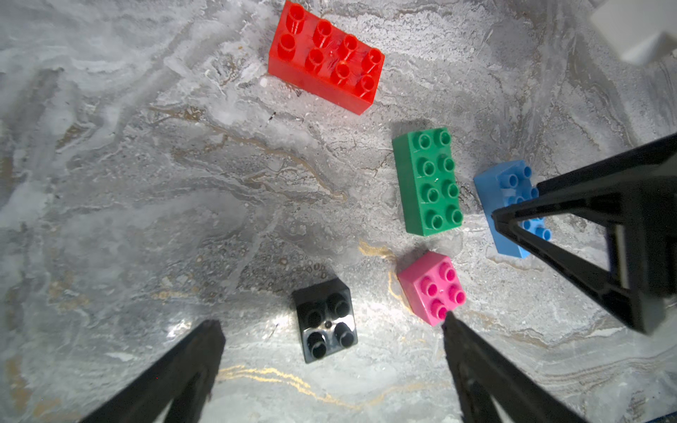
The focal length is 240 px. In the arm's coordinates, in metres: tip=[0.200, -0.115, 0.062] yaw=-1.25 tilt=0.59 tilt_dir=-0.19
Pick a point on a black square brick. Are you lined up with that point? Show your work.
Black square brick: pixel (324, 319)
Where the gripper would land: (314, 304)
Offset right in the picture ≈ 0.006 m
Offset up in the picture ≈ -0.008 m
Picture right, in the arm's axes = (cos(yaw), sin(yaw)) = (cos(-1.25), sin(-1.25)) = (0.315, -0.949)
Picture up, in the arm's axes = (-sin(yaw), cos(yaw)) = (0.949, 0.315)
Move = offset right × picture right + offset up × picture up = 0.006 × (0.315, -0.949) + (-0.008) × (0.949, 0.315) = (-0.006, -0.008) m
New position = tip + move = (0.200, -0.115) + (-0.006, -0.008) = (0.194, -0.123) m
Length of the move = √((-0.006)² + (-0.008)²) = 0.010 m
Lined up (within 0.02 m)? 0.010 < 0.02, so yes
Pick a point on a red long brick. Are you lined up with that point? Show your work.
Red long brick: pixel (324, 54)
Where the gripper would land: (314, 304)
Offset right in the picture ≈ 0.007 m
Offset up in the picture ≈ 0.131 m
Picture right, in the arm's axes = (cos(yaw), sin(yaw)) = (cos(-1.25), sin(-1.25)) = (0.315, -0.949)
Picture up, in the arm's axes = (-sin(yaw), cos(yaw)) = (0.949, 0.315)
Move = offset right × picture right + offset up × picture up = 0.007 × (0.315, -0.949) + 0.131 × (0.949, 0.315) = (0.127, 0.035) m
New position = tip + move = (0.200, -0.115) + (0.127, 0.035) = (0.327, -0.080) m
Length of the move = √(0.127² + 0.035²) = 0.132 m
Lined up (within 0.02 m)? 0.132 ≥ 0.02, so no
